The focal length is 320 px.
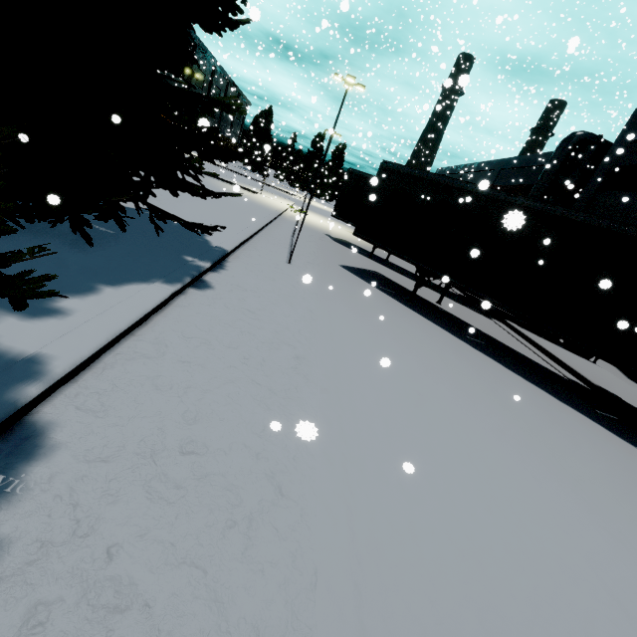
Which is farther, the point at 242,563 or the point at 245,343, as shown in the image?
the point at 245,343

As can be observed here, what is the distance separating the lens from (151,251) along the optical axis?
632 centimetres

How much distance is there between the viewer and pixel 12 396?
2438 millimetres

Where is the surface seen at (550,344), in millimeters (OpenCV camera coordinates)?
(9315, 1057, 12766)

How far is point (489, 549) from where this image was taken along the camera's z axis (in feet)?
10.3

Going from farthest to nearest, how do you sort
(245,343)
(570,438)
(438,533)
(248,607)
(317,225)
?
(317,225) > (570,438) > (245,343) > (438,533) > (248,607)

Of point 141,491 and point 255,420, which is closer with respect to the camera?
point 141,491

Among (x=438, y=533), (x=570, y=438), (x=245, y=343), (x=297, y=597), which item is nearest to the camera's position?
(x=297, y=597)

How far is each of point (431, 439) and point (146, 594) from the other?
366 centimetres

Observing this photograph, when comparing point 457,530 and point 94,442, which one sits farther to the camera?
point 457,530

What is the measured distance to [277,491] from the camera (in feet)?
9.07

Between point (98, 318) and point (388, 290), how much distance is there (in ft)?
33.3

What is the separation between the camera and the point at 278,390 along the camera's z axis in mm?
4012

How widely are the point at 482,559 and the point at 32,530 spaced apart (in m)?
3.59

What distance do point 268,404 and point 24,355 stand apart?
2329 millimetres

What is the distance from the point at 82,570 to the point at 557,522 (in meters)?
4.82

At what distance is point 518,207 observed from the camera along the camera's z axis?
337 inches

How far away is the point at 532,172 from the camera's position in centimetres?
2652

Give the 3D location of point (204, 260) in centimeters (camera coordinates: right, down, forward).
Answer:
(-243, -124, 680)

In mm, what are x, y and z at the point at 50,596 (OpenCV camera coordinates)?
(-1432, 1485, 1700)

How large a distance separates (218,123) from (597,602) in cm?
8628

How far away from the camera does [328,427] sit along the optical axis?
3.91 metres

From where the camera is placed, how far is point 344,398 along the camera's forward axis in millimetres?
4566
